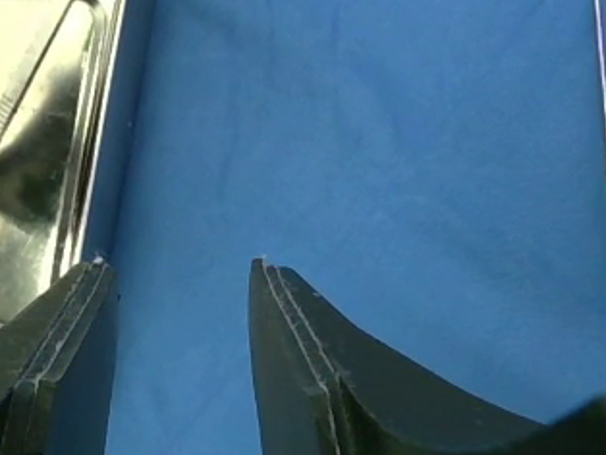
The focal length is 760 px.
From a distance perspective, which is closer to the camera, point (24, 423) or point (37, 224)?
point (24, 423)

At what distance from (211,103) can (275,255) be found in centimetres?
7.4

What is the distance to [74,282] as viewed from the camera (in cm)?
12.4

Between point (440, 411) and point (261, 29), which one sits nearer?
point (440, 411)

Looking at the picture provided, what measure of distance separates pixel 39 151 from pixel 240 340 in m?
0.135

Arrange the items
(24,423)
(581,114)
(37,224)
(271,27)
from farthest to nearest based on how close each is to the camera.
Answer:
1. (37,224)
2. (271,27)
3. (581,114)
4. (24,423)

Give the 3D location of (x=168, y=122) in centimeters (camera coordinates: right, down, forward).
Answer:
(-6.2, -4.9, 34.5)

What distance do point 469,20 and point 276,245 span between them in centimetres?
12.3

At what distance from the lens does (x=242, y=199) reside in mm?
338

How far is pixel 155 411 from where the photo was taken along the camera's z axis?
1.136 ft

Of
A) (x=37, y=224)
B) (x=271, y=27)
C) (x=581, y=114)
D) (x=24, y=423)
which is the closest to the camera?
(x=24, y=423)

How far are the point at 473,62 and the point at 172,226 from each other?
0.482 feet

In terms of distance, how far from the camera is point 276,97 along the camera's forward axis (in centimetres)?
33.5

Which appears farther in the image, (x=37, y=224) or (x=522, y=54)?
(x=37, y=224)

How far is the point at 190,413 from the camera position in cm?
34.3

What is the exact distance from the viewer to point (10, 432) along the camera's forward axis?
0.226 feet

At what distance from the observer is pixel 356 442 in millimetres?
70

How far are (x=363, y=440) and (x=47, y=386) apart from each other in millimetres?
37

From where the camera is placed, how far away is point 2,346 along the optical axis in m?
0.093

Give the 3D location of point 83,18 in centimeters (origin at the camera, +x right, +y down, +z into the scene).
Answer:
(-10.7, -10.2, 35.5)

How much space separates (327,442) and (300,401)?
0.015m

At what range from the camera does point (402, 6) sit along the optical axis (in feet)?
1.062

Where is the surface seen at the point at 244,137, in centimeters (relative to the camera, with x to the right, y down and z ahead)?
(-2.7, -4.0, 33.8)
